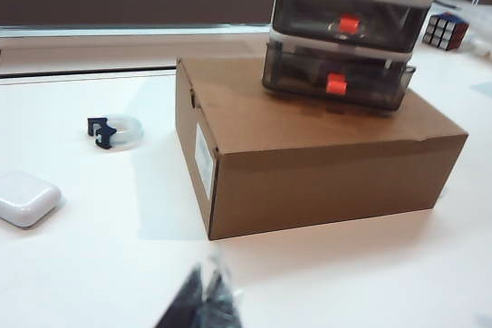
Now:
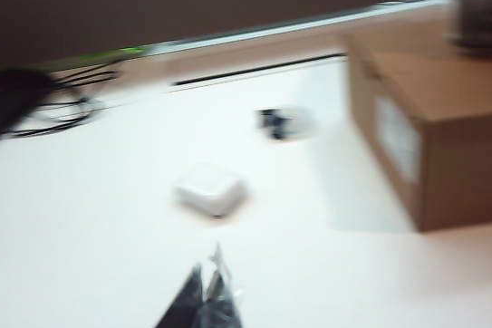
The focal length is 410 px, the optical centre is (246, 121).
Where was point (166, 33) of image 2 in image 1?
out of view
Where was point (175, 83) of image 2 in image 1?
[0, 76]
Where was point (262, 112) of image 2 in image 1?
[90, 120]
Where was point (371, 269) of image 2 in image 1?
[165, 276]
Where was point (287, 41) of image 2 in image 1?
[133, 45]
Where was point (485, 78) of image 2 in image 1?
[274, 118]
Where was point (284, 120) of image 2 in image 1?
[112, 131]
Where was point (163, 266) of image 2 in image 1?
out of view
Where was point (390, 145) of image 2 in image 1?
[199, 166]
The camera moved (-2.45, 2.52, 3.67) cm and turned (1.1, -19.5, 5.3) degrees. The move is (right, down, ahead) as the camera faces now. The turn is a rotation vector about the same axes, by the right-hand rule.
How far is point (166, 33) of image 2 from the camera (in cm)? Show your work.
In image 1: out of view, so can't triangulate
Depth: about 67.4 cm
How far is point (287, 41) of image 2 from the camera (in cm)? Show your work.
In image 1: (133, 45)
Lens distortion: small
Without the rotation = (133, 45) rotated by (-1.1, 19.5, -5.3) degrees = (269, 60)
Shift in y = 60 - 41 = 19 px
Pixels from centre = 60 - 121 = -61 px
Depth = (focal length * move down - pixels from centre * move ahead) / shift = (410 * 2.52 - (-61) * 3.67) / 19 = (1033.2 - (-223.87)) / 19 = 1257.07 / 19 = 66.2 cm
